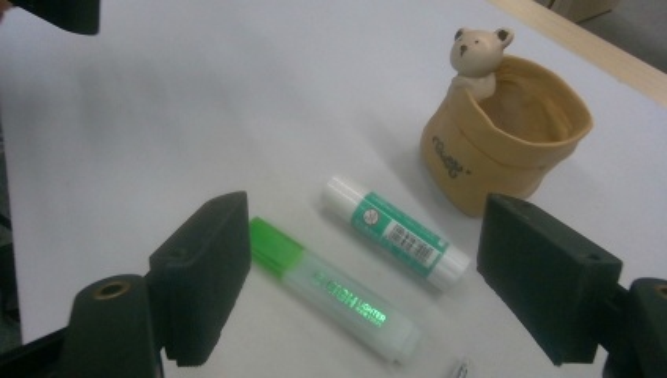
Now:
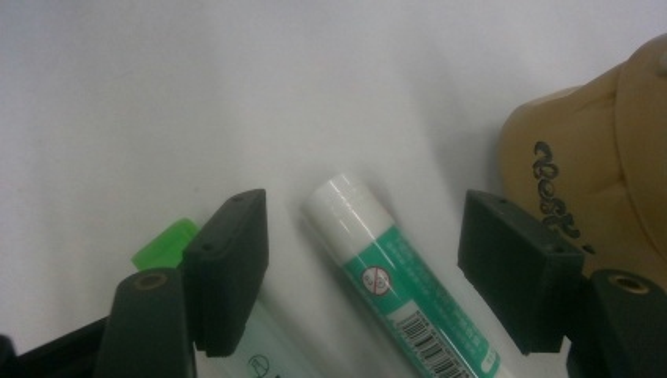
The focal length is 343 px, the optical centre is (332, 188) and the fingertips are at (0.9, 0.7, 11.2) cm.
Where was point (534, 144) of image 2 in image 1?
[432, 138]
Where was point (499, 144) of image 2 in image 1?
[420, 151]
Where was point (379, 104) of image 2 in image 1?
[348, 146]
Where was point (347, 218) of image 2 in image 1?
[346, 192]
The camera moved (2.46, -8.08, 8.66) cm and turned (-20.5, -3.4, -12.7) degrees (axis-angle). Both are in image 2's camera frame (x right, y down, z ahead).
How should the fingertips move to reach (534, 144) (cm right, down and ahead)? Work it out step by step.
Same point in image 1: (432, 138)
Lens distortion: small
With the camera's turn undone = (432, 138) rotated by (20.5, 3.4, 12.7) degrees = (492, 29)
Parallax in y = 29 − 144 = -115 px
Pixels from centre = 29 − 188 = -159 px
Depth = (focal length × move down − pixels from centre × move ahead) / parallax = (343 × (-8.08) − (-159) × 8.66) / (-115) = (-2771.44 − (-1376.94)) / (-115) = -1394.5 / (-115) = 12.1 cm
Right of the camera = (x − centre x) × depth / focal length = (534 − 332) × 12.1 / 343 = 7.1 cm
Down from the camera = (y − centre y) × depth / focal length = (144 − 188) × 12.1 / 343 = -1.6 cm
From the fingertips = (right, down, depth) − fingertips = (7.1, -1.6, 12.1) − (0.9, 0.7, 11.2) = (6.2, -2.3, 0.9) cm
Between the fingers? no
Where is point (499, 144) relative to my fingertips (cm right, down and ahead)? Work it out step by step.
Same point in image 1: (420, 151)
Lens distortion: small
With the camera's turn undone = (420, 151) rotated by (20.5, 3.4, 12.7) degrees = (474, 41)
Parallax in y = 41 − 144 = -103 px
Pixels from centre = 41 − 188 = -147 px
Depth = (focal length × move down − pixels from centre × move ahead) / parallax = (343 × (-8.08) − (-147) × 8.66) / (-103) = (-2771.44 − (-1273.02)) / (-103) = -1498.42 / (-103) = 14.5 cm
Right of the camera = (x − centre x) × depth / focal length = (499 − 332) × 14.5 / 343 = 7.1 cm
Down from the camera = (y − centre y) × depth / focal length = (144 − 188) × 14.5 / 343 = -1.9 cm
From the fingertips = (right, down, depth) − fingertips = (7.1, -1.9, 14.5) − (0.9, 0.7, 11.2) = (6.2, -2.6, 3.3) cm
Between the fingers? no
